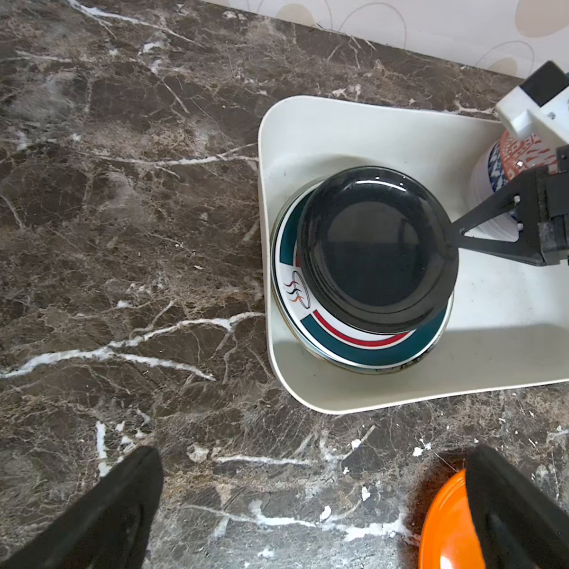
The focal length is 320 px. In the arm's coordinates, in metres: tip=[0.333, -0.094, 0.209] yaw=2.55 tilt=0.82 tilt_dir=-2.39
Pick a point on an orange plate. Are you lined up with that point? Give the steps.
Orange plate: pixel (451, 548)
Going straight down, the gripper lands at: (255, 423)
Gap right in the image ≈ 0.180 m
Gap up in the image ≈ -0.102 m
Image right, in the arm's axes = (cos(yaw), sin(yaw)) = (cos(2.55), sin(2.55)) = (-0.830, 0.558)
Image up, in the arm's axes = (-sin(yaw), cos(yaw)) = (-0.558, -0.830)
Move = gap right * image right + gap up * image up = 0.180 * (-0.830, 0.558) + (-0.102) * (-0.558, -0.830) = (-0.092, 0.185) m
Target = tip + move = (0.333, -0.094) + (-0.092, 0.185) = (0.241, 0.091) m
Distance to move = sqrt((-0.092)^2 + 0.185^2) = 0.207 m
Lined up (within 0.02 m)? 0.207 >= 0.02, so no
